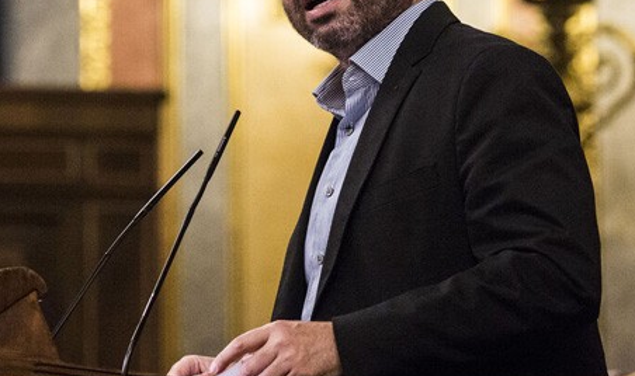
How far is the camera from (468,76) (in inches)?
190

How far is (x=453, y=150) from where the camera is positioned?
4.78 meters

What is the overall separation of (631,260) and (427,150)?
9.12 meters

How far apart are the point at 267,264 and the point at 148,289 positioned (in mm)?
1164

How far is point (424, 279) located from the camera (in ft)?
15.6

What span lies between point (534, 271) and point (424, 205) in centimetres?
33

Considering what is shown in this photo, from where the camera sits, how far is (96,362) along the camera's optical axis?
11738mm

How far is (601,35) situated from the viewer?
1362 cm

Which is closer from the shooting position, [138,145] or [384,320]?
[384,320]

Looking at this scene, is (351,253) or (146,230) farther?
(146,230)

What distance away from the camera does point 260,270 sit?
44.0 feet

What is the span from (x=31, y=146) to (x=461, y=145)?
7564 millimetres

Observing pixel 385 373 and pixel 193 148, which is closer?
pixel 385 373

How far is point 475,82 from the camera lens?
189 inches

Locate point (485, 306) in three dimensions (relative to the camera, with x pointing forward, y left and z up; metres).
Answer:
(4.42, -0.16, -0.11)

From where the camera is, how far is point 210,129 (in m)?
13.4

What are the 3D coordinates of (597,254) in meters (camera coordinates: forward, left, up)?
(4.55, -0.27, -0.06)

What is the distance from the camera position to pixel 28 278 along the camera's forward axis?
5.09 meters

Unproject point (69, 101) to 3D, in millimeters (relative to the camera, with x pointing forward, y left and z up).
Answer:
(12298, 649, 226)

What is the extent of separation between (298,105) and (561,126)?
29.1 feet

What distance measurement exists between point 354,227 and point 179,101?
857cm
